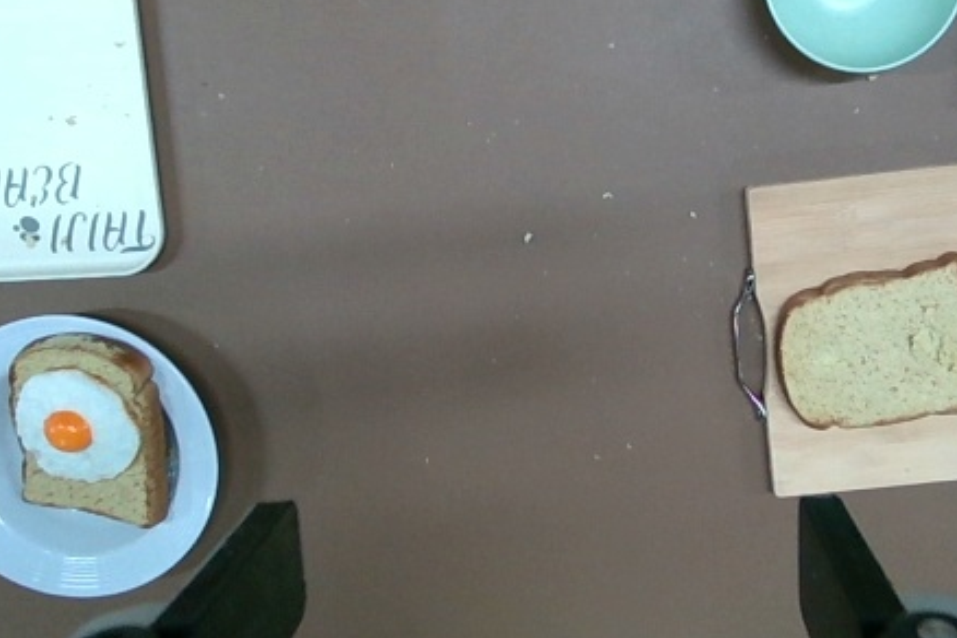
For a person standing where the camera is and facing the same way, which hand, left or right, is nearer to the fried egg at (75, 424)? Left.
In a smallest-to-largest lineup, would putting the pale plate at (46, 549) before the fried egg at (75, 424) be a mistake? Yes.
